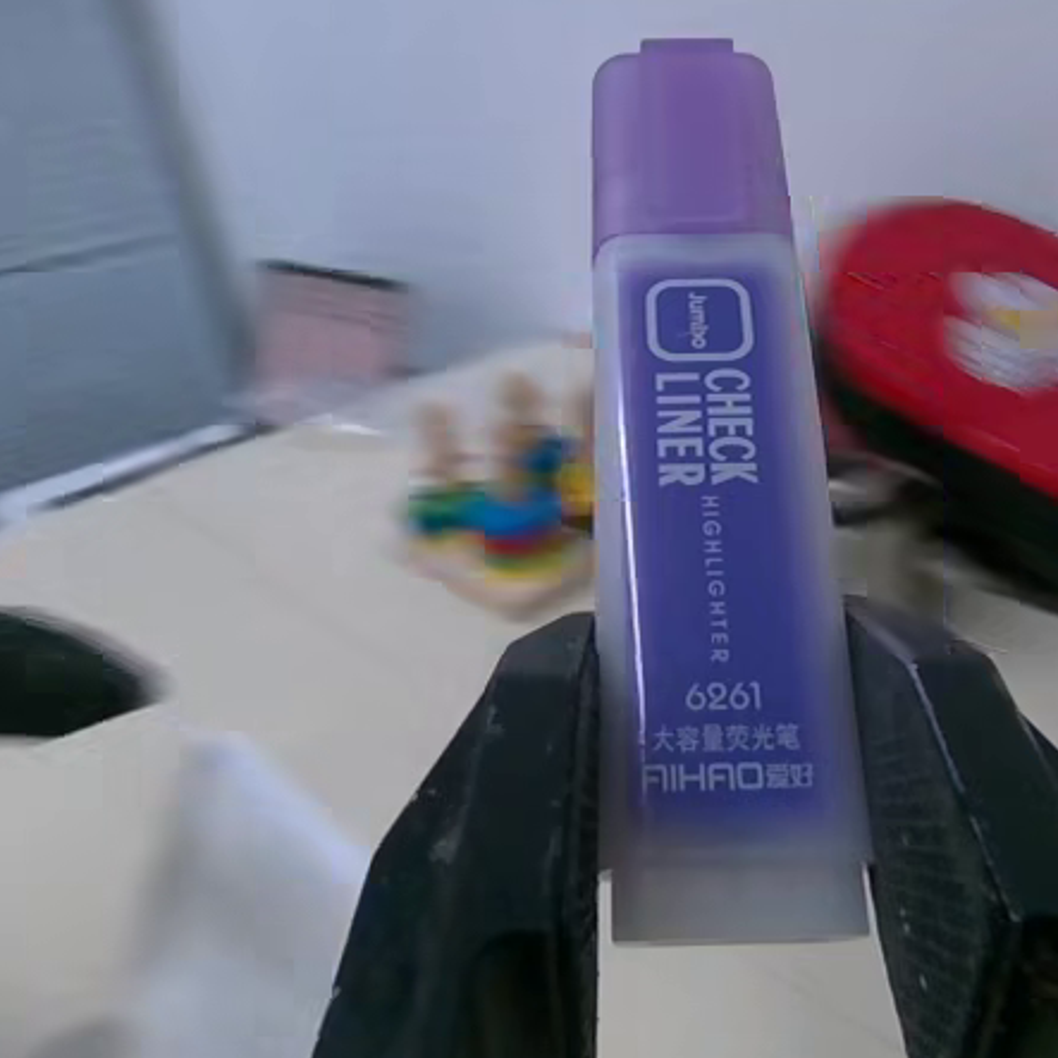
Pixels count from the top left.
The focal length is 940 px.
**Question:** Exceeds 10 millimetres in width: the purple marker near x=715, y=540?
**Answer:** Yes

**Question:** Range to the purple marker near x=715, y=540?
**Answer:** 3.6 inches

